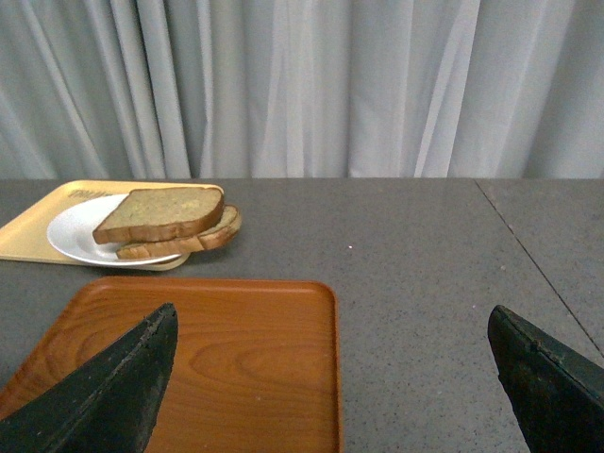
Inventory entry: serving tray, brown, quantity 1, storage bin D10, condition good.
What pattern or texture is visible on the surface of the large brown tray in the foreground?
The surface of the brown tray displays a wood-grain pattern.

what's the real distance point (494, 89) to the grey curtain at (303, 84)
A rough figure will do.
Around 30 cm.

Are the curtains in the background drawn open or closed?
The curtains are drawn closed.

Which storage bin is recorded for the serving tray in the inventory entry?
Storage bin D10.

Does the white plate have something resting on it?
Yes, it does.

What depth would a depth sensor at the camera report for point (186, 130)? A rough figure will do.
67 cm from the camera.

